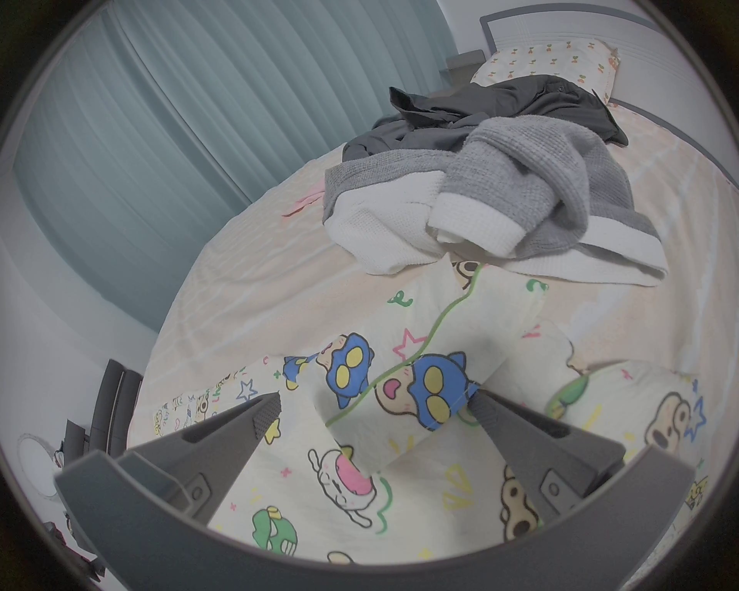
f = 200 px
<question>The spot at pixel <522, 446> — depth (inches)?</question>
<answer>1.9</answer>
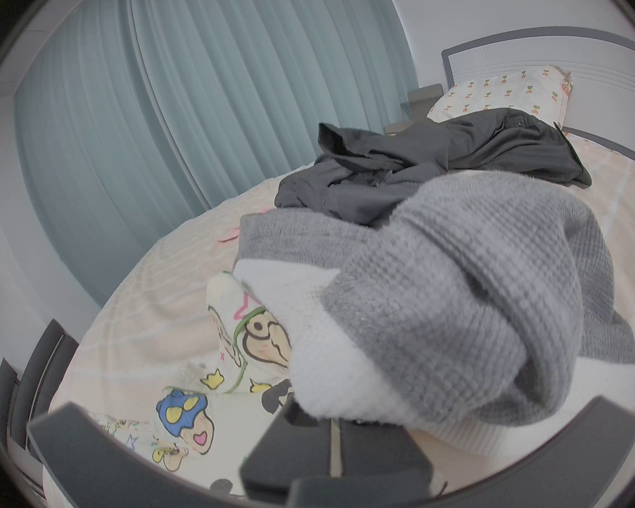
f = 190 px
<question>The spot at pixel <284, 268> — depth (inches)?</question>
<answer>4.7</answer>
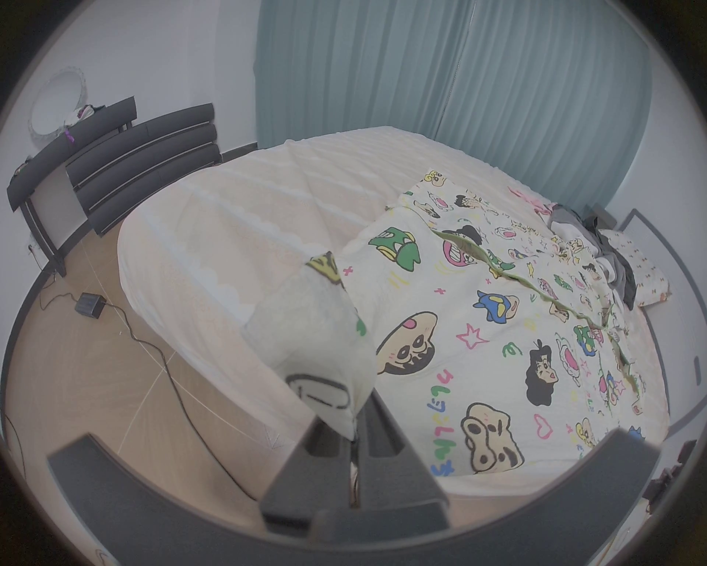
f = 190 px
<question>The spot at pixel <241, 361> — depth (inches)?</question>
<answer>4.5</answer>
